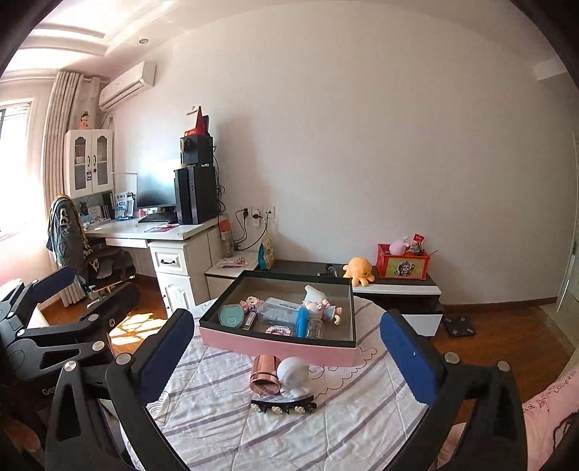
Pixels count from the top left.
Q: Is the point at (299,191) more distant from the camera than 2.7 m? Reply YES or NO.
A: NO
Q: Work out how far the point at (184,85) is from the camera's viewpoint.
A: The point at (184,85) sits about 1.40 m away.
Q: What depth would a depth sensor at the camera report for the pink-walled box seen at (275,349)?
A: Roughly 0.35 m from the viewpoint.
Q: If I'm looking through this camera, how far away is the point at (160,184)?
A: Its depth is about 1.53 m.
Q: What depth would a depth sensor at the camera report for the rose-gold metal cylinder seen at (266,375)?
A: 0.28 m.
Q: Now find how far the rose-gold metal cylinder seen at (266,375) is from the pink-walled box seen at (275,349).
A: Estimated: 0.07 m.
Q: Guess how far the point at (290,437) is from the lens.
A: It's 0.21 m away.
